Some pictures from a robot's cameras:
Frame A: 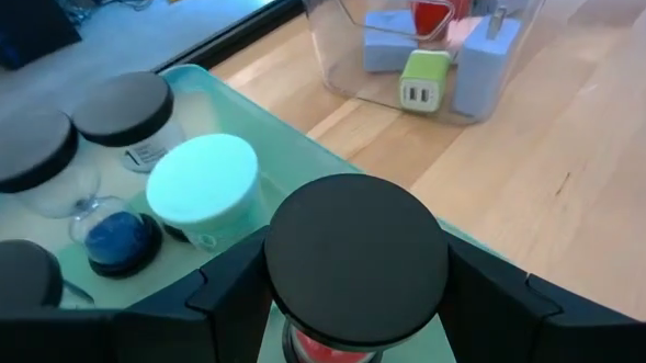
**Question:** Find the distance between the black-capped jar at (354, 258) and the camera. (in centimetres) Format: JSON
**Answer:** {"estimate_cm": 8.8}

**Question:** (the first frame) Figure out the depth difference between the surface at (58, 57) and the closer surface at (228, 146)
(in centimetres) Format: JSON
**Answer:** {"estimate_cm": 200.9}

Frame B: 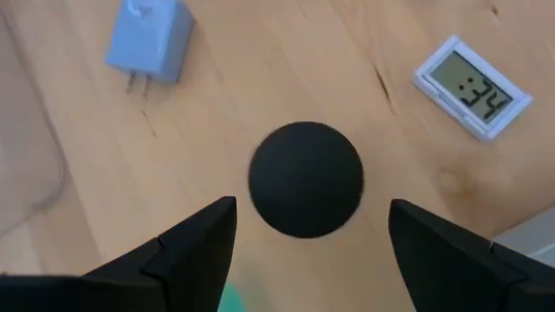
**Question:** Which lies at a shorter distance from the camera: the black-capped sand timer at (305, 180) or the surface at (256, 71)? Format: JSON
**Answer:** {"estimate": "black-capped sand timer at (305, 180)"}

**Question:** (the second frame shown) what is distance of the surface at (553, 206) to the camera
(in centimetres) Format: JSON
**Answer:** {"estimate_cm": 20.4}

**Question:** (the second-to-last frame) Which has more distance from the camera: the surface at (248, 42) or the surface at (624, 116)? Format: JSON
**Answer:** {"estimate": "surface at (248, 42)"}

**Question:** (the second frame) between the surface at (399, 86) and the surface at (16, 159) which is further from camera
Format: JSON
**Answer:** {"estimate": "surface at (16, 159)"}

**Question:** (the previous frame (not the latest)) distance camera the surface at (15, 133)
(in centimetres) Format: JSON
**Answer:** {"estimate_cm": 16.0}

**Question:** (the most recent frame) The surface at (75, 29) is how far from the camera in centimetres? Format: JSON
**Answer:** {"estimate_cm": 27.3}

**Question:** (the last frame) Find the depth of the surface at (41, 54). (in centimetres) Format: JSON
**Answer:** {"estimate_cm": 27.6}

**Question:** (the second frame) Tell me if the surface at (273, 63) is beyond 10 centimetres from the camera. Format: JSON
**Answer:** {"estimate": true}

